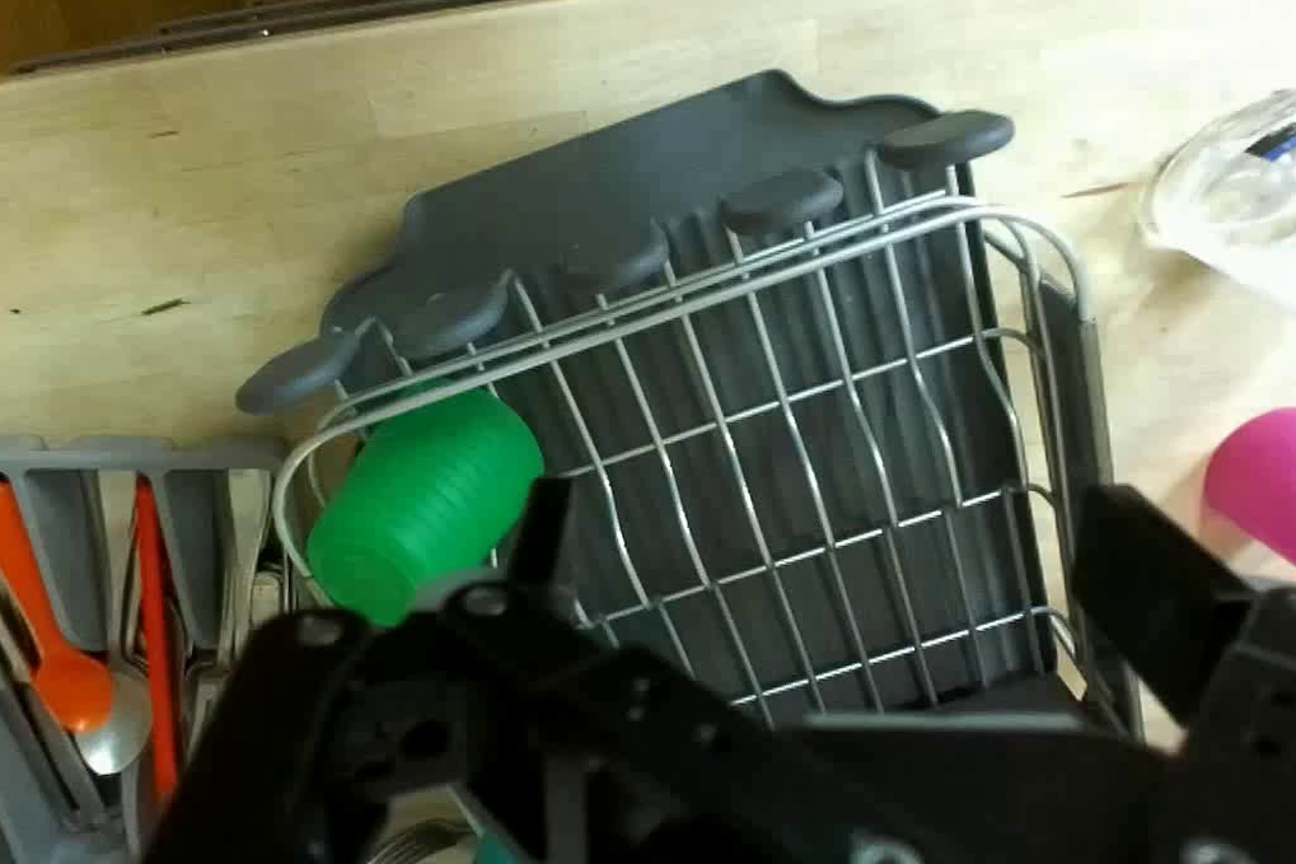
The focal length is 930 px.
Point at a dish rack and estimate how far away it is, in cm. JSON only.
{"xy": [818, 414], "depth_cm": 43.9}
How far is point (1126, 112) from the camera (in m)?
0.43
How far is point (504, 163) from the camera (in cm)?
40.8
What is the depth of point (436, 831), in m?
0.62
